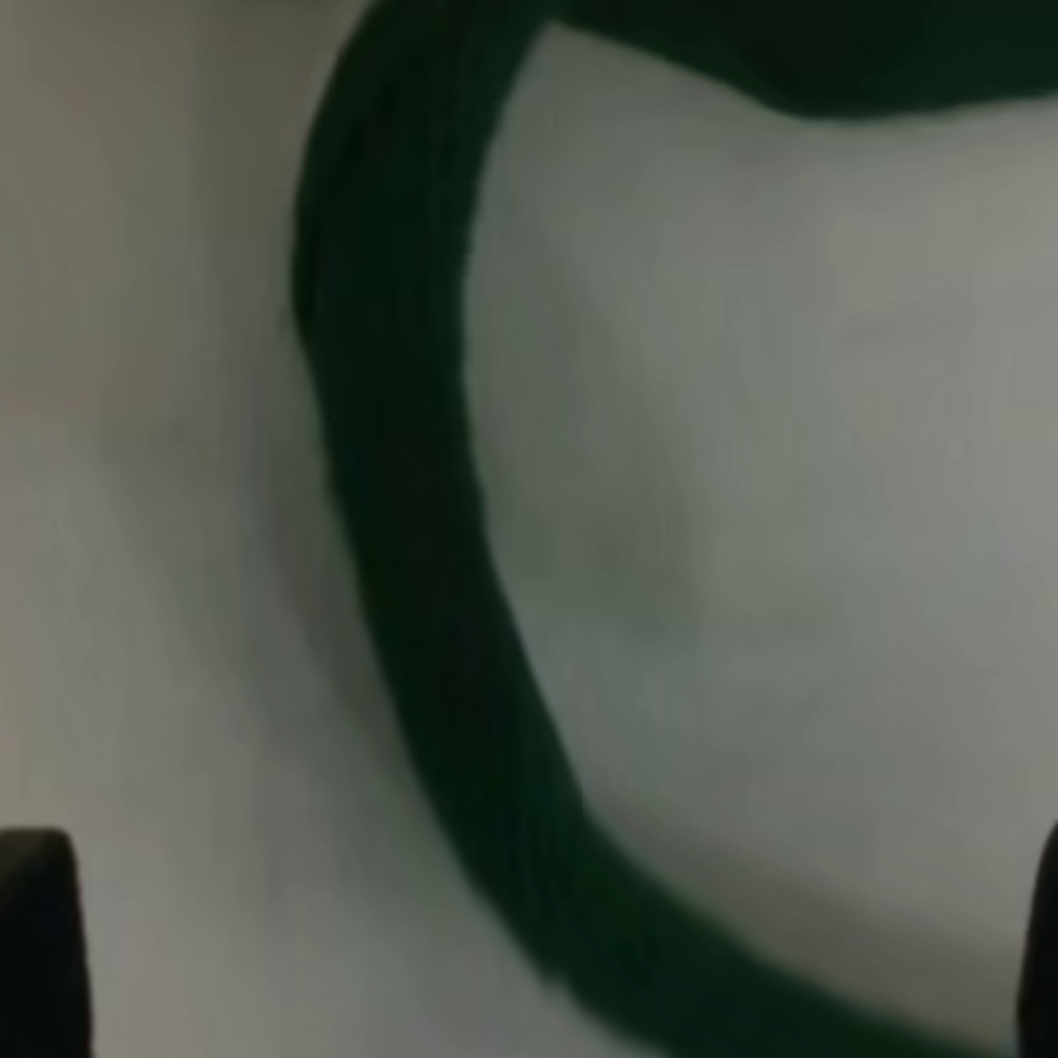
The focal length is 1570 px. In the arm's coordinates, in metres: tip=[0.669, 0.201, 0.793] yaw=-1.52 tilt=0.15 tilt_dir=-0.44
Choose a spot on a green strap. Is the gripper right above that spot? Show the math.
Green strap: at (427, 71)
Where the gripper would land: (509, 700)
Gap right in the image ~ -0.007 m
Gap up in the image ~ 0.066 m
Image right, in the arm's axes = (cos(yaw), sin(yaw)) = (cos(-1.52), sin(-1.52)) = (0.051, -0.999)
Image up, in the arm's axes = (-sin(yaw), cos(yaw)) = (0.999, 0.051)
Move = gap right * image right + gap up * image up = -0.007 * (0.051, -0.999) + 0.066 * (0.999, 0.051) = (0.066, 0.010) m
New position = tip + move = (0.669, 0.201) + (0.066, 0.010) = (0.735, 0.211) m
Distance to move = sqrt(0.066**2 + 0.010**2) = 0.067 m
Lined up (within 0.02 m)? 0.067 >= 0.02, so no
